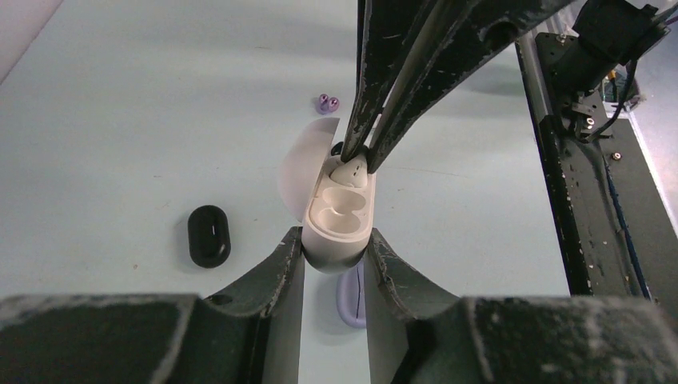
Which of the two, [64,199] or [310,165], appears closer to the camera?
[310,165]

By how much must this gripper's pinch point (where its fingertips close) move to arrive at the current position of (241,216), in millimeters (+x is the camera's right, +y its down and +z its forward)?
(-108, 7, 229)

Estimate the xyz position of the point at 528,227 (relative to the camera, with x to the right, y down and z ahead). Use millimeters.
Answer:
(217, 41, 397)

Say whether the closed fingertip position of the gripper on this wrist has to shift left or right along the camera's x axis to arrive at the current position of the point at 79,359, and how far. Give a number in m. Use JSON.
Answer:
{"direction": "left", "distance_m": 0.021}

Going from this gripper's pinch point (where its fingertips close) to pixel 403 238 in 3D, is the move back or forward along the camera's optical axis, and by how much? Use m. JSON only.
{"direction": "forward", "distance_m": 0.230}

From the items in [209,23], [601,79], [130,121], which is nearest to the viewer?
[130,121]

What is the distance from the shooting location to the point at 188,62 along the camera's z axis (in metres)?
0.477

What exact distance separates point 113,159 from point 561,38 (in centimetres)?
66.3

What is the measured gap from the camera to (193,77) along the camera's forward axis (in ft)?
1.526

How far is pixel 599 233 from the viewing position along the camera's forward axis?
39.5 centimetres

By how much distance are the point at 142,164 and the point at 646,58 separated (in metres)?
0.751

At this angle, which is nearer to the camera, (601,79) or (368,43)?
(368,43)

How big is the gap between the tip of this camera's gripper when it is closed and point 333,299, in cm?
21.3

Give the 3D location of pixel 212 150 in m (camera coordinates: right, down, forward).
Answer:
(-0.155, -0.050, 0.413)

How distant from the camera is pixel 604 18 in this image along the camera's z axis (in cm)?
40.0

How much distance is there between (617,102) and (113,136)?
26.81 inches

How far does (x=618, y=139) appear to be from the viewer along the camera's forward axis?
458 mm

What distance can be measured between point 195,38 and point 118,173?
233 millimetres

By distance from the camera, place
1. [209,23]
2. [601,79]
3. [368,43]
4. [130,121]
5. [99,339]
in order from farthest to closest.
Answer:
[209,23], [601,79], [130,121], [368,43], [99,339]

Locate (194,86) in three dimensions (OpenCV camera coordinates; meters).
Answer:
(-0.196, -0.141, 0.457)

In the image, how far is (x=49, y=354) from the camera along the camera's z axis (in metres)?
0.030

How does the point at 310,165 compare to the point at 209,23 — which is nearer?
the point at 310,165

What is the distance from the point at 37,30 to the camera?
0.487 m

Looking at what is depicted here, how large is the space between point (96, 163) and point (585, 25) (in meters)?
0.610

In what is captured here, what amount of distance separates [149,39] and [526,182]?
0.551 metres

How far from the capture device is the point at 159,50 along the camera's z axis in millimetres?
484

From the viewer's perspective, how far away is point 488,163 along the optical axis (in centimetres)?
43.4
